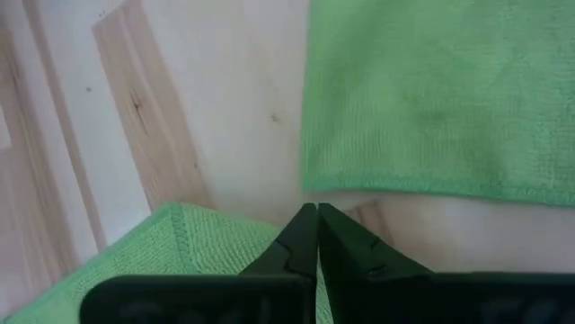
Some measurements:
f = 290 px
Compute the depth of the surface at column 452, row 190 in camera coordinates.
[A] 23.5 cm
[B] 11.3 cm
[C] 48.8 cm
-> [B]
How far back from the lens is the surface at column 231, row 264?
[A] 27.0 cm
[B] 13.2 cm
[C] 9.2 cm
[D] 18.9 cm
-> [B]
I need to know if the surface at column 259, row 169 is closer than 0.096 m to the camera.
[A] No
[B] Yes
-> [A]
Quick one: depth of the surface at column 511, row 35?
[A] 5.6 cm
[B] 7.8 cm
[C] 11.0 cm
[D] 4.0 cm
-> [C]
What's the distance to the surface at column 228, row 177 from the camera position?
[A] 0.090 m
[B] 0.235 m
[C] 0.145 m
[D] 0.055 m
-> [C]
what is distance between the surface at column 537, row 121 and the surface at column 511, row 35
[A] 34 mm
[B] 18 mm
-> [A]
